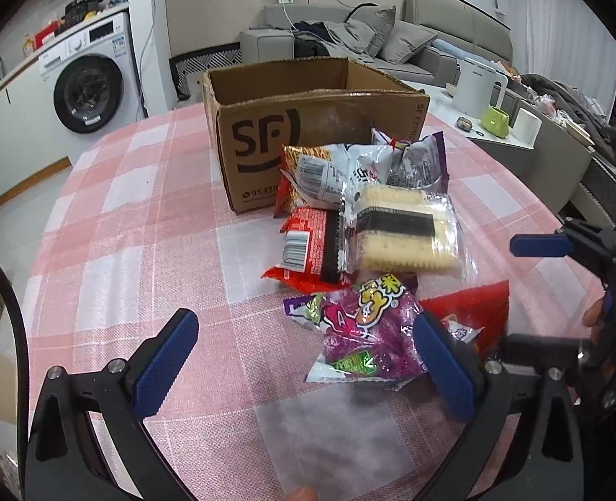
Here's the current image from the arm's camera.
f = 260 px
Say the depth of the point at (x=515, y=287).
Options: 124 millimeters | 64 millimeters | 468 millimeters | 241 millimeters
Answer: 241 millimeters
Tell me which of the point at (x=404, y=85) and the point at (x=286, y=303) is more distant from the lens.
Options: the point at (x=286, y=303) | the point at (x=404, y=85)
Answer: the point at (x=404, y=85)
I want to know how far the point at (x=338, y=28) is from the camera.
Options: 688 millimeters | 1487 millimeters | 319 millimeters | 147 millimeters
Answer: 1487 millimeters
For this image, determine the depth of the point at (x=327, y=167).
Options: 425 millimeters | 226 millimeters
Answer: 226 millimeters
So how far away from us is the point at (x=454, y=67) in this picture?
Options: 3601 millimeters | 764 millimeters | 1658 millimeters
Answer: 1658 millimeters
